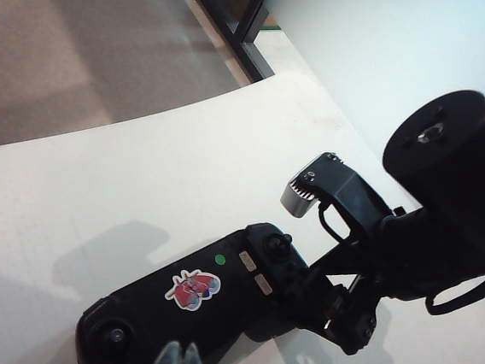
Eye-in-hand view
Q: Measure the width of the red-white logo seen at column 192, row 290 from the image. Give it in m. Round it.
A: 0.04
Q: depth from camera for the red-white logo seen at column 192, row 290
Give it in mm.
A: 332
